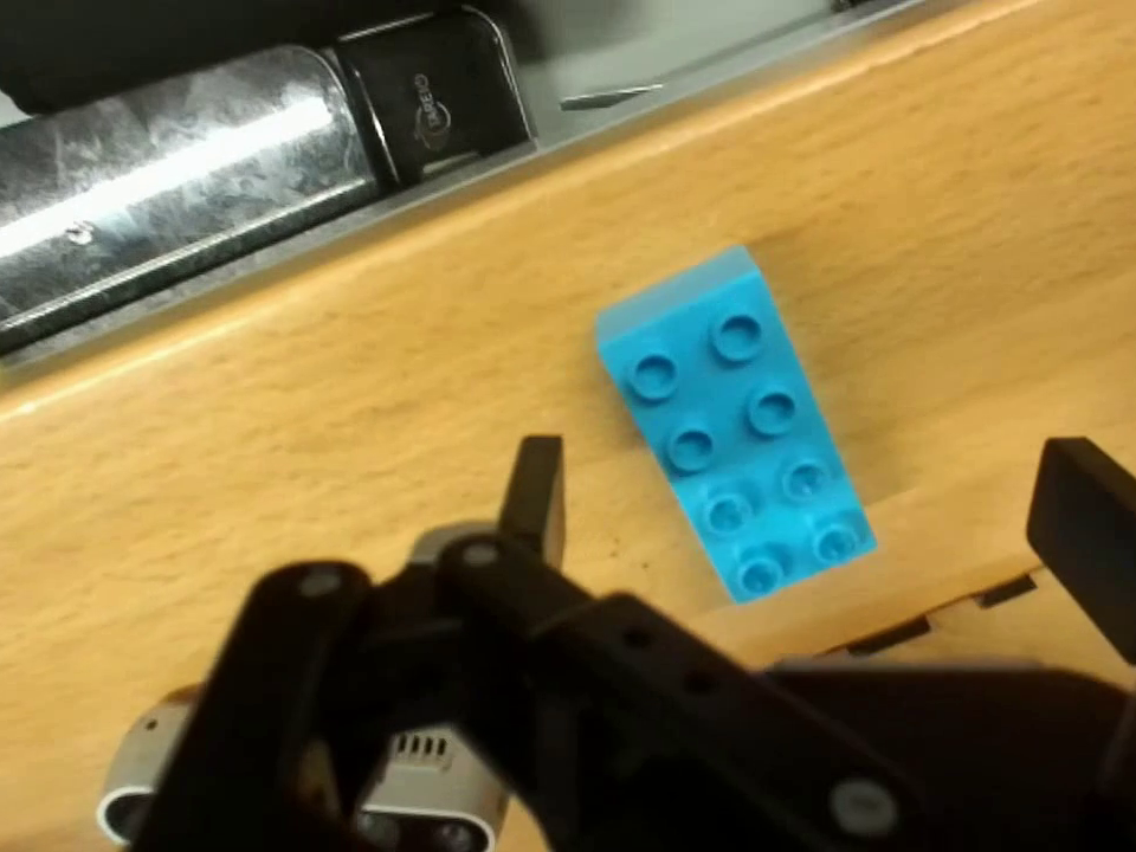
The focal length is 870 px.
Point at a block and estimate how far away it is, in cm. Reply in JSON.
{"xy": [729, 426], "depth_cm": 17.8}
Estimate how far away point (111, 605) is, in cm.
21.1
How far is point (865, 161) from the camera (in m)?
0.18
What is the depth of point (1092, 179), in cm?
18.7
